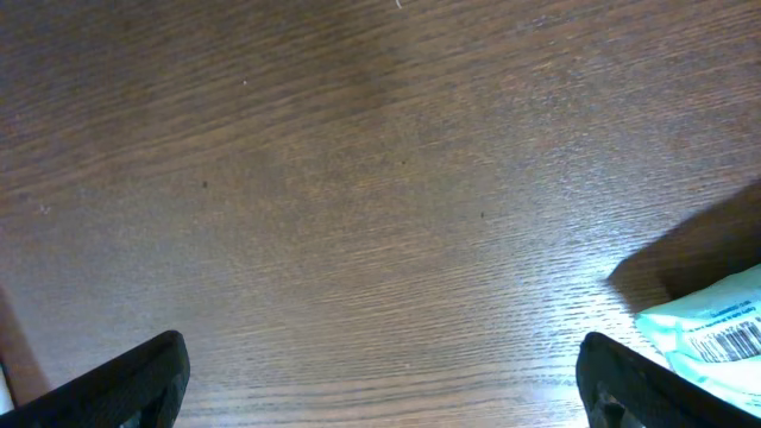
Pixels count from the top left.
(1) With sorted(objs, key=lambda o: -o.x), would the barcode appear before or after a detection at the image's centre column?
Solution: Before.
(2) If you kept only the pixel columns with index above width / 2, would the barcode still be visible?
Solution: Yes.
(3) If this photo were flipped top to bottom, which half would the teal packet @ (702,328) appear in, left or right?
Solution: Right.
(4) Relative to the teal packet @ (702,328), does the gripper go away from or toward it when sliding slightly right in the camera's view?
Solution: Toward.
